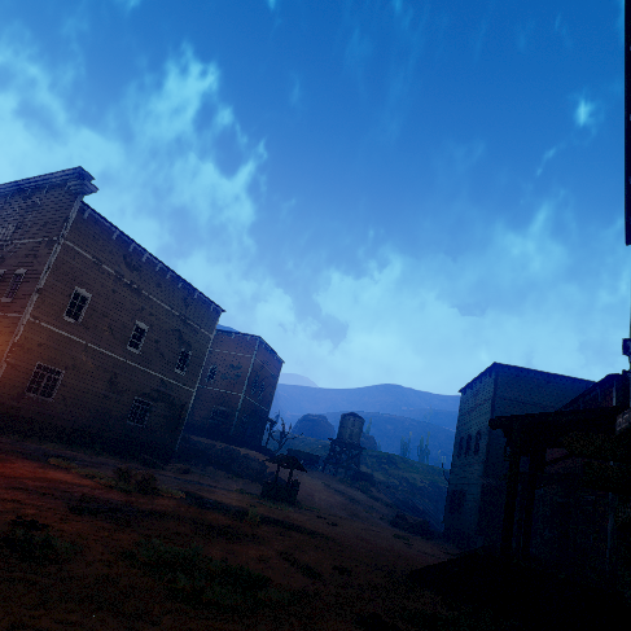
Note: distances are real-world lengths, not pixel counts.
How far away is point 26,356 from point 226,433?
76.5 feet

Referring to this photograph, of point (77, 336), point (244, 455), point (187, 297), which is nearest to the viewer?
point (77, 336)

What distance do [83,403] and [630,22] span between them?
2317 cm

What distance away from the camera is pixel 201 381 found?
41.2 meters

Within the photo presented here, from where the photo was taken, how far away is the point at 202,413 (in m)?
39.7

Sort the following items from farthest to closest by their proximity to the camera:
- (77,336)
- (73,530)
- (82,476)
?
(77,336)
(82,476)
(73,530)

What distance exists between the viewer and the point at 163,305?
80.6 feet

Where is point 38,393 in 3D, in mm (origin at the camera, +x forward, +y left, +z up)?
(17929, 12813, -3600)

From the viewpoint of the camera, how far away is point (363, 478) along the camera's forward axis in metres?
43.6

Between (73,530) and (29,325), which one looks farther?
(29,325)

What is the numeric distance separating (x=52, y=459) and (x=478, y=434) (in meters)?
24.5

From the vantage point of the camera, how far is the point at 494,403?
84.6ft

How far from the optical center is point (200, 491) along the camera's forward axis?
14.2 m

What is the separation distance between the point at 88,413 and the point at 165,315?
23.7 ft

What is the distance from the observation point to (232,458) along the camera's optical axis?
30.9m

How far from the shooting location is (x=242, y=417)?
40005 millimetres

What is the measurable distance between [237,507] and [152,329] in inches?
557

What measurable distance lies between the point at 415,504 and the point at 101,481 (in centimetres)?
3860

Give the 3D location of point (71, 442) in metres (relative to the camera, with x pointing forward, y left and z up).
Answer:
(19.47, 12.28, -6.40)

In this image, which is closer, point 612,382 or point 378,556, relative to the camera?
point 378,556

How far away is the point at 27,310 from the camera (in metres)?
17.5

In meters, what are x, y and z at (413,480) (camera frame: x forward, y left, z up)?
(51.06, -12.05, -20.63)
